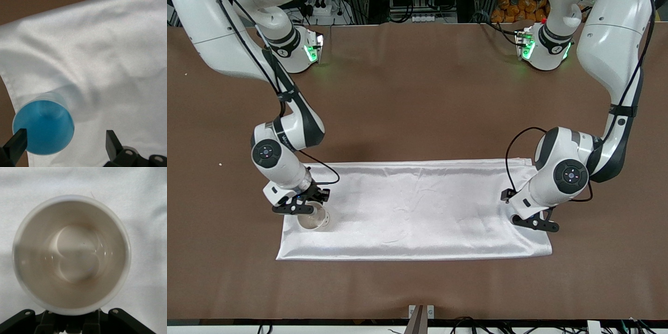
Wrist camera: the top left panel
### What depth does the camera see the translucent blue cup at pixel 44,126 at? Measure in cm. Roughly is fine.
23

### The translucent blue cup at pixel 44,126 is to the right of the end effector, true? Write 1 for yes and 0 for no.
0

